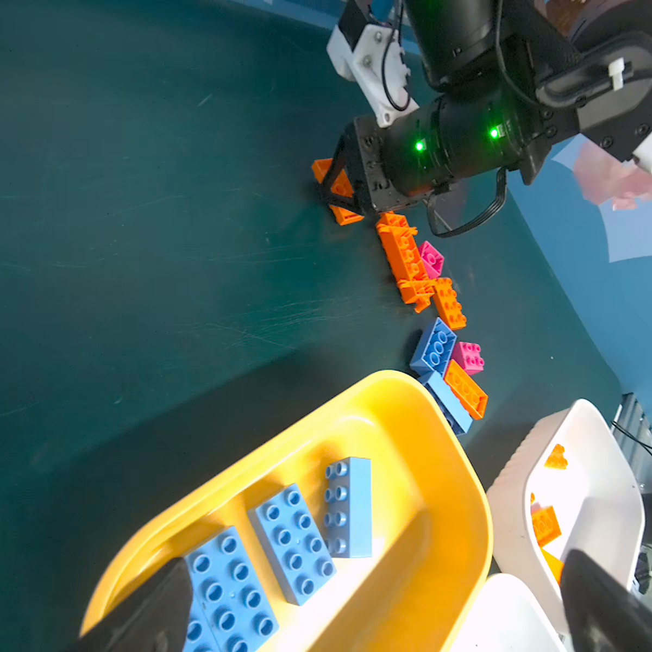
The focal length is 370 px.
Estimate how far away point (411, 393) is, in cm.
29.1
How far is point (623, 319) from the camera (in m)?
0.702
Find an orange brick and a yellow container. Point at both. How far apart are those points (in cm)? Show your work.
Orange brick: pixel (449, 308), depth ≈ 44.3 cm
Yellow container: pixel (395, 601), depth ≈ 28.3 cm
Difference in the image plane ≈ 24.1 cm
Depth difference = 44.3 − 28.3 = 16.0 cm
Total distance = √(difference in the image plane² + depth difference²) = √(24.1² + 16.0²) = 28.9 cm
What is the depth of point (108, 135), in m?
0.268
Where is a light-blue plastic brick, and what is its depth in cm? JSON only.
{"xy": [286, 528], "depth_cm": 24.0}
